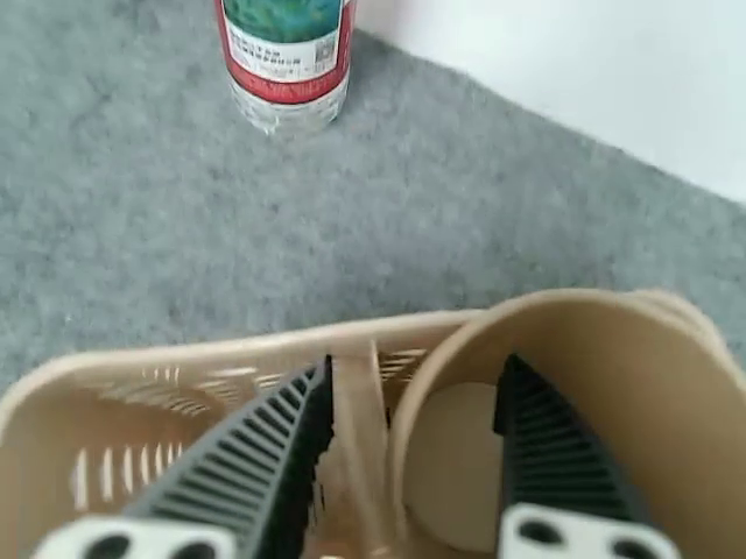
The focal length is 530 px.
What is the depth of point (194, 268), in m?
0.25
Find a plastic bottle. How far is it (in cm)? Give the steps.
Location: (287, 52)
Edges: (226, 66), (349, 66)
Apparent size = 349 - 226 = 123 px
Real size ≈ 5.5 cm
Depth = focal length * real size / apparent size = 530 * 5.5 / 123 = 23.7 cm
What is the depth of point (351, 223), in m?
0.27
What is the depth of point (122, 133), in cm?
26.7
